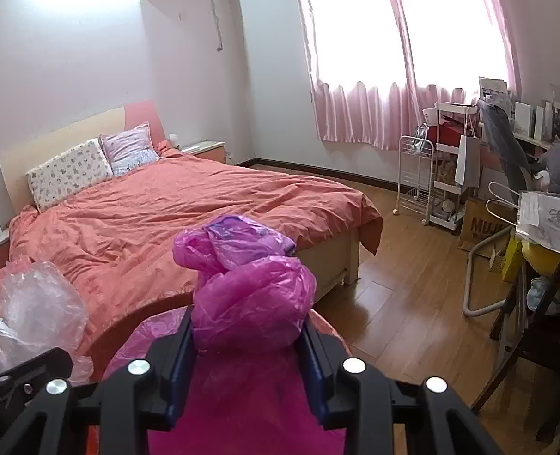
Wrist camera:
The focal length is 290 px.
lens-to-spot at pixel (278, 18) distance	2.27 metres
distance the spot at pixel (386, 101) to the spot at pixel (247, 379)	2.28 metres
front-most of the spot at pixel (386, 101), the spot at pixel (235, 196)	the spot at pixel (235, 196)
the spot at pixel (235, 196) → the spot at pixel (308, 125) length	1.75 metres
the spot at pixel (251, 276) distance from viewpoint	0.09 metres
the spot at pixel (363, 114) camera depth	2.16 metres
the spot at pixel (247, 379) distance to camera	0.10 metres
